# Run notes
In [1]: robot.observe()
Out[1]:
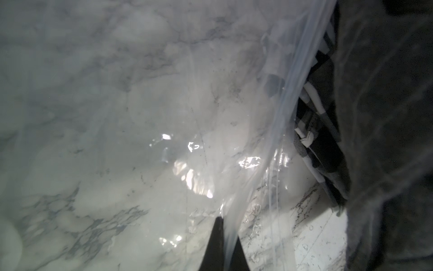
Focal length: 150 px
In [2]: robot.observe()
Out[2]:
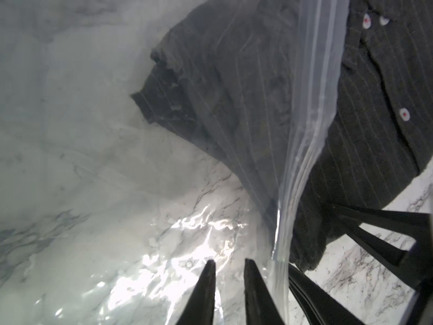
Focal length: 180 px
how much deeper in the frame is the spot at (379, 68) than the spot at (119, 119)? roughly 31 millimeters
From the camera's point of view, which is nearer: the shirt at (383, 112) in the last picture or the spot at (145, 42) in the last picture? the spot at (145, 42) in the last picture
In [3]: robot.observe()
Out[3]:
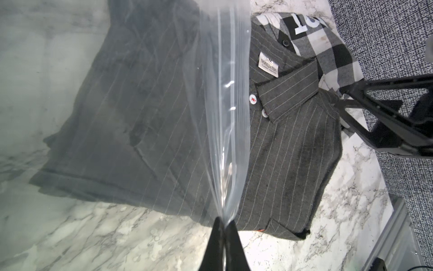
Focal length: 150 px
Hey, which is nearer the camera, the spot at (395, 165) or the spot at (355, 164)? the spot at (355, 164)
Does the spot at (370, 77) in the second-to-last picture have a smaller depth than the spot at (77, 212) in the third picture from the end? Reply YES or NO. NO
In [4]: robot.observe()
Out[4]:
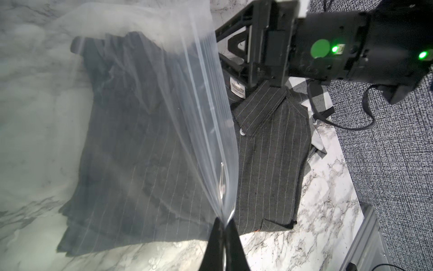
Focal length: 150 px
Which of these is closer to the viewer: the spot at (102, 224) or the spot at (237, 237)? the spot at (237, 237)
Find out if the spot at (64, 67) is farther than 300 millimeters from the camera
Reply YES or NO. NO
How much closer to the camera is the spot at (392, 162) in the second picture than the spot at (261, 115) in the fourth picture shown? 79 millimeters
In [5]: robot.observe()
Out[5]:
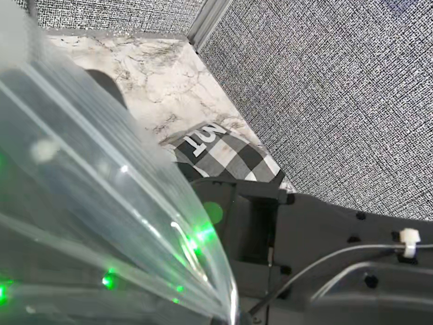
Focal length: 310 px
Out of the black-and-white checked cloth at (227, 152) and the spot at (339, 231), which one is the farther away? the black-and-white checked cloth at (227, 152)
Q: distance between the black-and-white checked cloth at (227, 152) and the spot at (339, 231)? roughly 374 millimeters
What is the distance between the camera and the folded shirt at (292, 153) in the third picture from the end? roughly 224 millimeters
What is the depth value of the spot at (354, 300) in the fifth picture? roughly 118 millimeters
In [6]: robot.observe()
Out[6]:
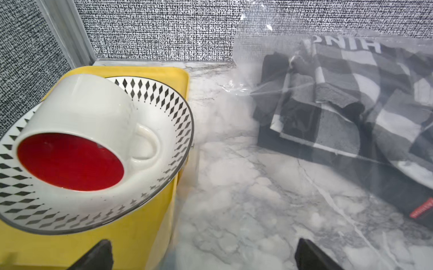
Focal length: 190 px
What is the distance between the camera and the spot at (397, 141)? roughly 198 millimeters
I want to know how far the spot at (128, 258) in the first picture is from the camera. roughly 134 millimeters
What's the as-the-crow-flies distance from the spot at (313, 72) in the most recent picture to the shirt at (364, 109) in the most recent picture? roughly 68 millimeters
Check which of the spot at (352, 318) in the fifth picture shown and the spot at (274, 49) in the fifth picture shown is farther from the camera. the spot at (274, 49) in the fifth picture shown
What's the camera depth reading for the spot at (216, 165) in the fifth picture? roughly 476 millimeters
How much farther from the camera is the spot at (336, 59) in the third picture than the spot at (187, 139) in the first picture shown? 143 millimeters
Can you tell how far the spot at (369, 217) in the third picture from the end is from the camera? roughly 463 millimeters
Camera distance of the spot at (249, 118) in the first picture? roughly 152 millimeters
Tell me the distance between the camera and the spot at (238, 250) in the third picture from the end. roughly 67 millimeters
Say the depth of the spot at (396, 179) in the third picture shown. roughly 434 millimeters
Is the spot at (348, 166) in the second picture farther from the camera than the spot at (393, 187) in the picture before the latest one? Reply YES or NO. NO
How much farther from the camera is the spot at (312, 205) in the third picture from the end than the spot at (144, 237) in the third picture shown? 186 millimeters
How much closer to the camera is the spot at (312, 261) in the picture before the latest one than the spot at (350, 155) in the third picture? 215 millimeters
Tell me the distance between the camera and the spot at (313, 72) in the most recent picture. roughly 244 millimeters
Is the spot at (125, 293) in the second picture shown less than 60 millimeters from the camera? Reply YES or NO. NO
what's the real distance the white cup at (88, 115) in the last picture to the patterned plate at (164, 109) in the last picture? roughly 110 millimeters
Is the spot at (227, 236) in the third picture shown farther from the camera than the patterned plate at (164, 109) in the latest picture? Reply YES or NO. NO
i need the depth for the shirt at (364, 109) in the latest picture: roughly 212 millimeters
